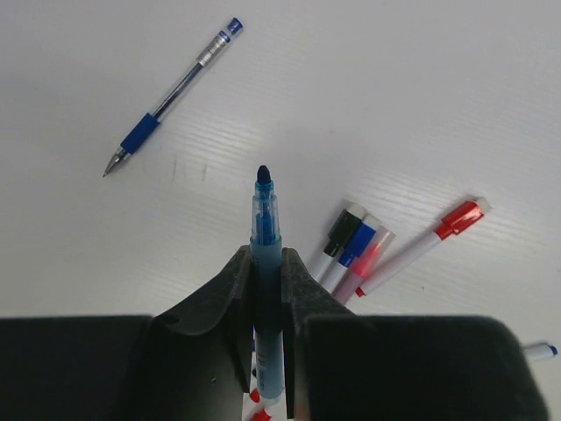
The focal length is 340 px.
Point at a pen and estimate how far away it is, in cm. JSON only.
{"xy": [152, 118], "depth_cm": 22.7}
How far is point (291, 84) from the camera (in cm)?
23.2
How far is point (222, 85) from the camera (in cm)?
23.1
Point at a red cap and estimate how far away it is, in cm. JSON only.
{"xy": [470, 210], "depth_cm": 24.0}
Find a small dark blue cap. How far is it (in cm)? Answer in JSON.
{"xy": [234, 26], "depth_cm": 22.1}
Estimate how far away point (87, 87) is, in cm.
23.0
